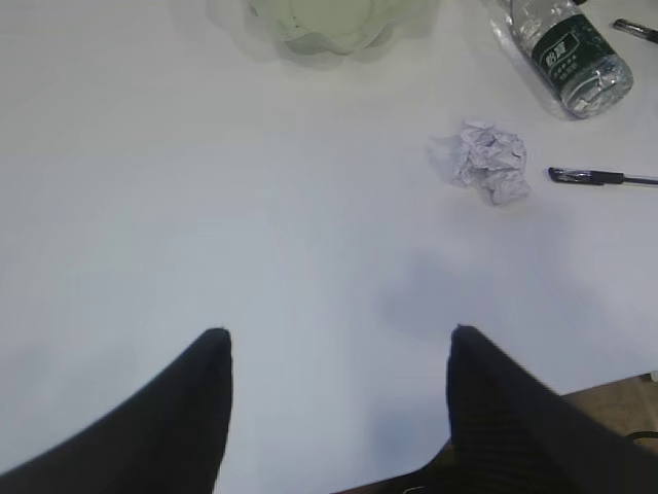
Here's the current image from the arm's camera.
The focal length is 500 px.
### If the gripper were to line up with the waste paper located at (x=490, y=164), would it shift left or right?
right

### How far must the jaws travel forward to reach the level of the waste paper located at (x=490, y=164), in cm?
about 34.0 cm

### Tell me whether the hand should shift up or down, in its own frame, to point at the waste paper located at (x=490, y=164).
down

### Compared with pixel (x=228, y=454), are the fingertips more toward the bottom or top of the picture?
top

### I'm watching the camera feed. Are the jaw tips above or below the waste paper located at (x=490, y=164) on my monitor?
below

